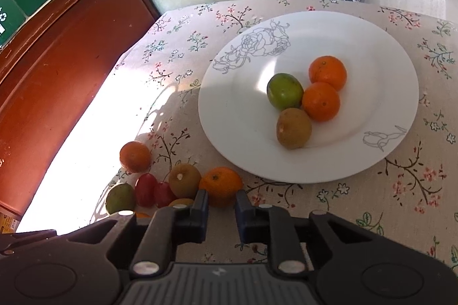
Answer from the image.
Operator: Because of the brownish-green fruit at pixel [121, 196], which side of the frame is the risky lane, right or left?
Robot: left
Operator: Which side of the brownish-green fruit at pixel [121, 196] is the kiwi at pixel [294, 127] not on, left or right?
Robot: left
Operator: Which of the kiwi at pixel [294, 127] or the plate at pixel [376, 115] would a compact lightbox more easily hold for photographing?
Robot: the kiwi
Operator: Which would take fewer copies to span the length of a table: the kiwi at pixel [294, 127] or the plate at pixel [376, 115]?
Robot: the plate
